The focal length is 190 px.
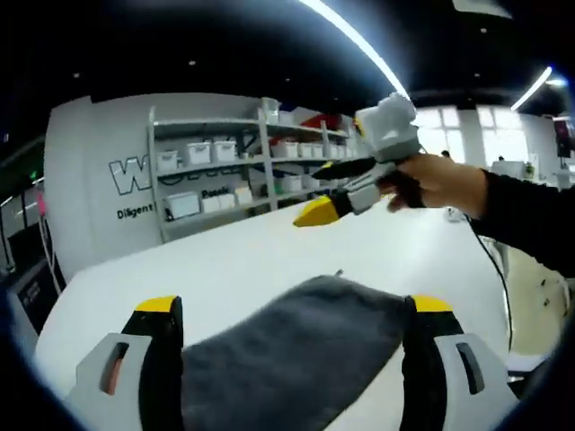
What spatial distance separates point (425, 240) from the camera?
47.3cm

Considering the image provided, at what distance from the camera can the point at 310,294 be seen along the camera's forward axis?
0.949ft

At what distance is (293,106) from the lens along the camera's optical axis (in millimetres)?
3870

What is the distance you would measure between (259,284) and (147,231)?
8.035ft

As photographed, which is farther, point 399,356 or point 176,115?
point 176,115

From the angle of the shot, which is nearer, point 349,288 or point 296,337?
point 296,337

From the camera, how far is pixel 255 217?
118.8 centimetres

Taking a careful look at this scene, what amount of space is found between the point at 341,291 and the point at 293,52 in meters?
3.122

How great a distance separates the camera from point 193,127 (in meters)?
2.001

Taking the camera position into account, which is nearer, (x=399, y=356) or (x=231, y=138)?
(x=399, y=356)

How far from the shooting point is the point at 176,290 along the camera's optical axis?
1.278ft

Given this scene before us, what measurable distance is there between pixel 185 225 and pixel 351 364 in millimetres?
2684

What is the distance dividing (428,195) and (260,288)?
1.188 ft

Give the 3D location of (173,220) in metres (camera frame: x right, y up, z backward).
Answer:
(-1.399, -0.065, -1.979)

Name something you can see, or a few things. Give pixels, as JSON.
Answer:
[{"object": "dark sleeve", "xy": [530, 220]}]

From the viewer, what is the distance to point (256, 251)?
61.1 cm

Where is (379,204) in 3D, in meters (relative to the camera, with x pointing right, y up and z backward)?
(0.545, 0.066, -1.082)

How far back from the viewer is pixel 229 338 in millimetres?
211
